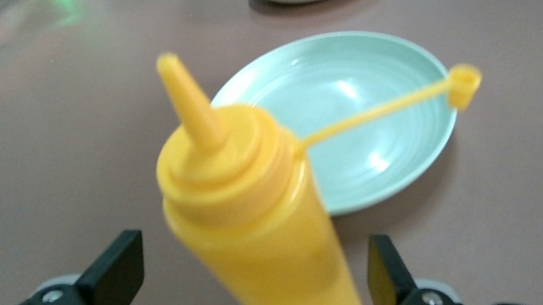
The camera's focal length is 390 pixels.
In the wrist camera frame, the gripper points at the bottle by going up.
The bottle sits 0.10m from the camera.
